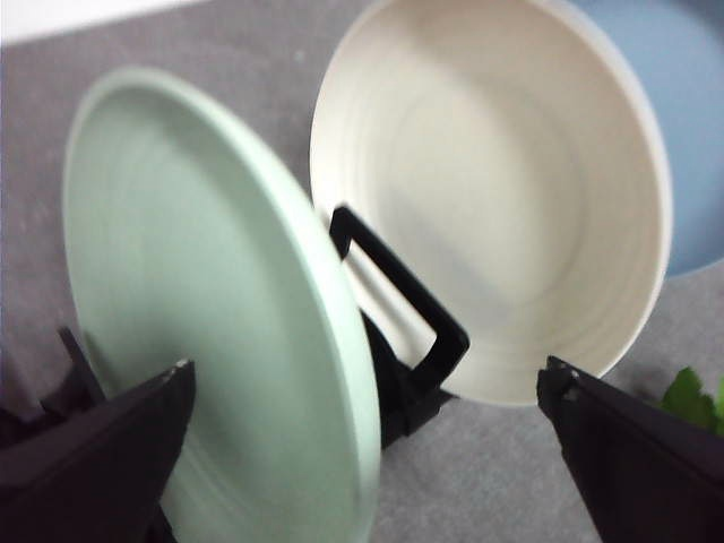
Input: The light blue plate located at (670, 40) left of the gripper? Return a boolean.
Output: False
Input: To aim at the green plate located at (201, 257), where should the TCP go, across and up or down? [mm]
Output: Left: 67 mm; up: 6 mm
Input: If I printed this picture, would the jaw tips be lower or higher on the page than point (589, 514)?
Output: Higher
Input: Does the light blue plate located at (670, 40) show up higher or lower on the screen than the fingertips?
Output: Higher
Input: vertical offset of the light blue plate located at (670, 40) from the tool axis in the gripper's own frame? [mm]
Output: Up: 95 mm
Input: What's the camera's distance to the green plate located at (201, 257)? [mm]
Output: 205 mm
